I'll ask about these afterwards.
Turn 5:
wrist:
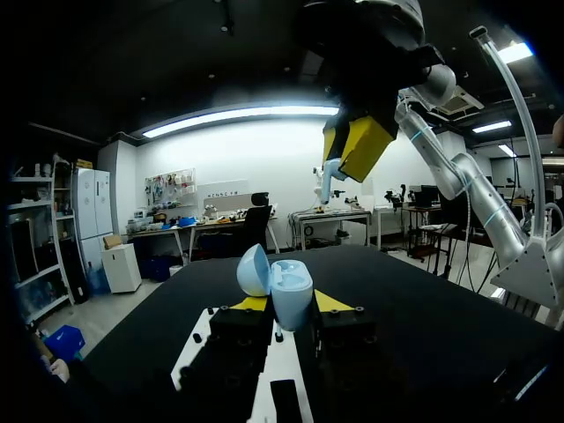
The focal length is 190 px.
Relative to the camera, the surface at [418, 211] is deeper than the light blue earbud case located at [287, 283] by 2.01 meters.
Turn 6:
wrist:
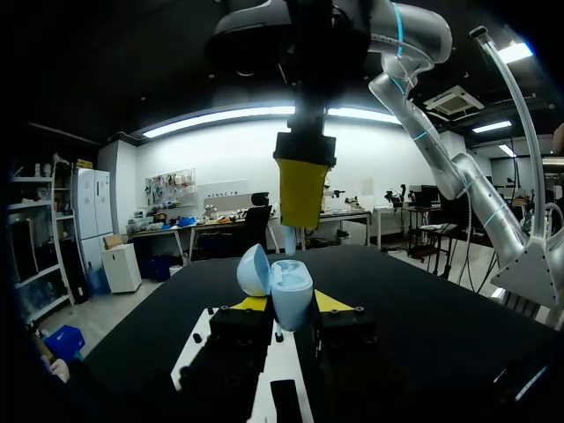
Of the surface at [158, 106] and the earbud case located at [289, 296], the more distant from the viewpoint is the surface at [158, 106].
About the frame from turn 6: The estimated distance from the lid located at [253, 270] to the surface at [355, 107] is 3.28 meters.
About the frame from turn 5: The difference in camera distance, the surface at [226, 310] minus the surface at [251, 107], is -2.33 meters.
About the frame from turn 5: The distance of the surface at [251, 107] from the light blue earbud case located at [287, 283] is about 3.00 meters.
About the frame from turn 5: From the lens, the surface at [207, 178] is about 2.88 meters away.
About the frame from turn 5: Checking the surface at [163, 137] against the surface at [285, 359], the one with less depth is the surface at [285, 359].
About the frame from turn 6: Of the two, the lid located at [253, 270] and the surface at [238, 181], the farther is the surface at [238, 181].
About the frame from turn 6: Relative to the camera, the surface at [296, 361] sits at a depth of 0.17 meters.
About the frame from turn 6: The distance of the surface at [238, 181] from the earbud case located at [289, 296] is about 3.09 meters.
